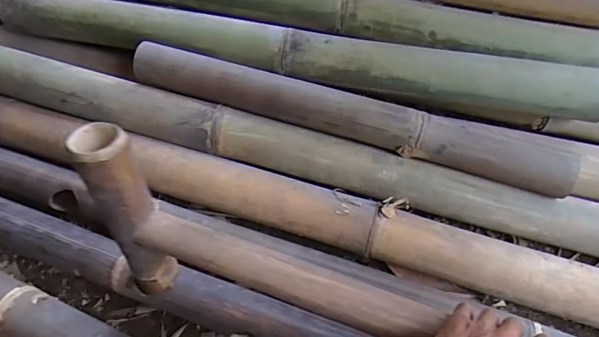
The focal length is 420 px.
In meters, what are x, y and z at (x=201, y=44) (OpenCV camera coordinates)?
(-0.159, -0.201, 0.704)

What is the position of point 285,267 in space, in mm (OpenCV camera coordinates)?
(-15, 107, 450)

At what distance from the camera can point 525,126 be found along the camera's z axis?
2.385ft

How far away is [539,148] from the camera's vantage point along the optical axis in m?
0.572

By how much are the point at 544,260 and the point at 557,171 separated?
0.122 m

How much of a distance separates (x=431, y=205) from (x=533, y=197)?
0.457 feet

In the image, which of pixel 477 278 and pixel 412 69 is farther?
pixel 412 69

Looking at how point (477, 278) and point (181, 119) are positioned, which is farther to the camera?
point (181, 119)

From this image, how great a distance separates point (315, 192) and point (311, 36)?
24.3 cm

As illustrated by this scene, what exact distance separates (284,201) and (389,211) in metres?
0.152

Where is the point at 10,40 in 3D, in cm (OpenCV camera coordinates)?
(-53.8, -23.7, 80.6)

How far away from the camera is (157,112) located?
665 mm

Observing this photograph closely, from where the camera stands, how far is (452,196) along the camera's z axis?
624 mm

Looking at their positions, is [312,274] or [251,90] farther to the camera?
[251,90]

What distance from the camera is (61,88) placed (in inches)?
26.84

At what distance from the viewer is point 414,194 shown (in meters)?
0.629

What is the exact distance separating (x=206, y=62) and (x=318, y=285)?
38.8 centimetres

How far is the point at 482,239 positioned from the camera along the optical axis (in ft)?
1.949

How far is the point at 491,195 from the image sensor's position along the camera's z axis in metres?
0.602

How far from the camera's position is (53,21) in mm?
745

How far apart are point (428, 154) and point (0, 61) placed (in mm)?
689

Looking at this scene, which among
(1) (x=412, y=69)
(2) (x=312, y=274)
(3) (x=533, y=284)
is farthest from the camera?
(1) (x=412, y=69)

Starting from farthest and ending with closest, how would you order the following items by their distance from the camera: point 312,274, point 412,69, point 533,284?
1. point 412,69
2. point 533,284
3. point 312,274
